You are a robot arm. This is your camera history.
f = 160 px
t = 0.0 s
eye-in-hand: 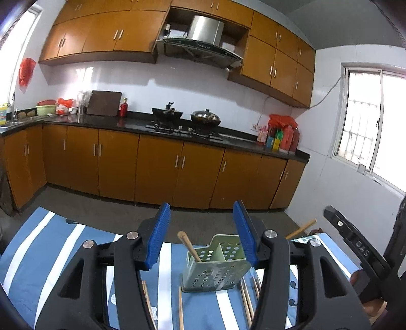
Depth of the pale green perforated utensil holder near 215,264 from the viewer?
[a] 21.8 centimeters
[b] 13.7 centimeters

a

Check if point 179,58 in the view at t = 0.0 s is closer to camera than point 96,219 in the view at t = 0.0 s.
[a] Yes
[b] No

b

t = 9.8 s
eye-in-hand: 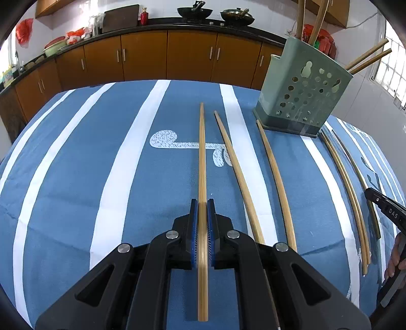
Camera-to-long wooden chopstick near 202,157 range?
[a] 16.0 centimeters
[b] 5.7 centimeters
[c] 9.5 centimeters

a

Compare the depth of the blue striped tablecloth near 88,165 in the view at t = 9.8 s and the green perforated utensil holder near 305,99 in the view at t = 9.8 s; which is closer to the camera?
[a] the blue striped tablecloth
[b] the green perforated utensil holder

a

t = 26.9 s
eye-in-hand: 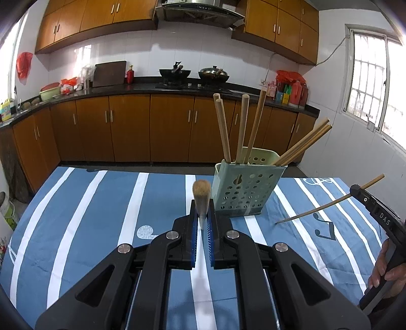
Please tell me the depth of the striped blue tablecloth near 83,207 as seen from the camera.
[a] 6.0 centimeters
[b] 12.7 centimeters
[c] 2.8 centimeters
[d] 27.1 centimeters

d

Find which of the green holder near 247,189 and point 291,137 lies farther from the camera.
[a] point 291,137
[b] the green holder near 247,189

a

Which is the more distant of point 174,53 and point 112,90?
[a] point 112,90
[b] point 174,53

b

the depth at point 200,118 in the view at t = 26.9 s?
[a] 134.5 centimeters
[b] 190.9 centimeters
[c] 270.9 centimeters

a

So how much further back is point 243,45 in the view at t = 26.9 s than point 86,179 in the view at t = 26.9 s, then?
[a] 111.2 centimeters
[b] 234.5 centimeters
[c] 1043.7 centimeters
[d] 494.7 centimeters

a

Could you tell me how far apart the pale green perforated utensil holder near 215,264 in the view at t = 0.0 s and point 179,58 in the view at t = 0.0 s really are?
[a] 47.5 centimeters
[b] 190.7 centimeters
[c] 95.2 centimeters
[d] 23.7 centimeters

b

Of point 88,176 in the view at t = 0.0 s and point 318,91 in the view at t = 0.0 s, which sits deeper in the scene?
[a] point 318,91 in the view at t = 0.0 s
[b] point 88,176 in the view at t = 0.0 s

a

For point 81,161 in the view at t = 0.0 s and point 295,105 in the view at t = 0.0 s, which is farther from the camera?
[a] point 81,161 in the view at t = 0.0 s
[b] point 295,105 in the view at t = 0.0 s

b

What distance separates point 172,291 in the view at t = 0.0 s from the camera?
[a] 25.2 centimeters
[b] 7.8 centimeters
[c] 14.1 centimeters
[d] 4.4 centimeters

a

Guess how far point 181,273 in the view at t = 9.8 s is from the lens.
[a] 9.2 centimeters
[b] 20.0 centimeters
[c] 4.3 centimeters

a

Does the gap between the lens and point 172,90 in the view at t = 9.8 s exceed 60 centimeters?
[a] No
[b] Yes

a

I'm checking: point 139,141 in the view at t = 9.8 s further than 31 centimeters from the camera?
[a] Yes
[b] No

b

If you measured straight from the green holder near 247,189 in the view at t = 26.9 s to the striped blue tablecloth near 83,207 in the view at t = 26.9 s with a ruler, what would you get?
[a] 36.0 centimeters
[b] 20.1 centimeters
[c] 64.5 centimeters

a

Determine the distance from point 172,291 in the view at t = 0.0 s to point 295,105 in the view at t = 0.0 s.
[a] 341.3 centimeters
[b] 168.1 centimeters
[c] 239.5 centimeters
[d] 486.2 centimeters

c

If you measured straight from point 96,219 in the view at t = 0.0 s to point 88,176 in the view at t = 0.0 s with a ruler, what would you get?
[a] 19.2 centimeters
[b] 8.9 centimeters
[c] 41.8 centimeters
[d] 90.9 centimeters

c

